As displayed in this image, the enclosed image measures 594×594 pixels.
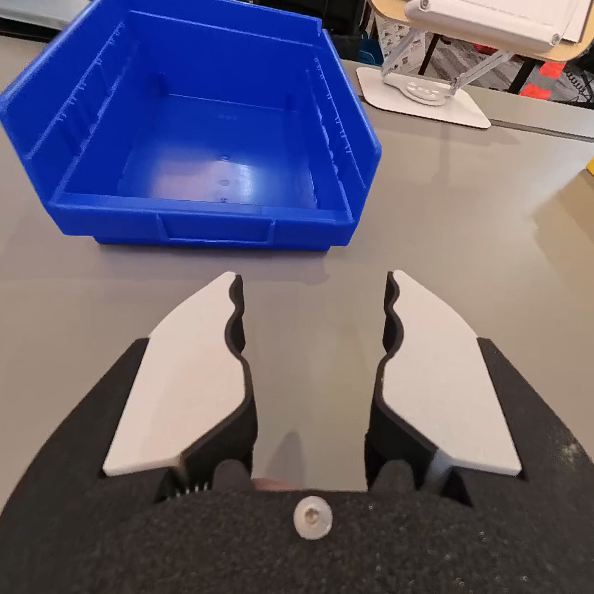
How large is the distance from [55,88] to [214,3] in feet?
0.77

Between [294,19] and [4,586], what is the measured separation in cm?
47.8

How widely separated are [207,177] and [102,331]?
0.593 ft

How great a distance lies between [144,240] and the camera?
244 mm

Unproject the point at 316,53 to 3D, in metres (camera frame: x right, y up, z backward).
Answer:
(0.024, 0.281, -0.365)

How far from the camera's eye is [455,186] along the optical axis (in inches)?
15.34

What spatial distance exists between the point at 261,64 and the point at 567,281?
0.43 m

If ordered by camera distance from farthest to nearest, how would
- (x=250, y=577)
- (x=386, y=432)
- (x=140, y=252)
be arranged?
(x=140, y=252) → (x=386, y=432) → (x=250, y=577)

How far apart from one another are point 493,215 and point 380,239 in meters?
0.17

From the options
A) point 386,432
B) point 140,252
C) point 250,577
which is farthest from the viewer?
point 140,252

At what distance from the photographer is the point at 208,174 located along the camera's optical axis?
0.33 m

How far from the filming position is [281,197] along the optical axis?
32.1 cm

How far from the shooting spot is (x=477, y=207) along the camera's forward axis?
36.9 cm

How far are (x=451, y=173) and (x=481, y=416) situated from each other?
423mm

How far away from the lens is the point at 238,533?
4.8 cm

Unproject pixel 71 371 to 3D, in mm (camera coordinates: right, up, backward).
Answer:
(-132, -44, -198)

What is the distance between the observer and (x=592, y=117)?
0.65m

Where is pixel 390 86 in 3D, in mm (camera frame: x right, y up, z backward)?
(166, 371, -549)

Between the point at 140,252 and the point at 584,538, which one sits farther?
the point at 140,252

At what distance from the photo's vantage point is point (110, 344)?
210 mm

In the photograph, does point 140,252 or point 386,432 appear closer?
point 386,432

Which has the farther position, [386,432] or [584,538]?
[386,432]

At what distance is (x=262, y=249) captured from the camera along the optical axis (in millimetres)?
277
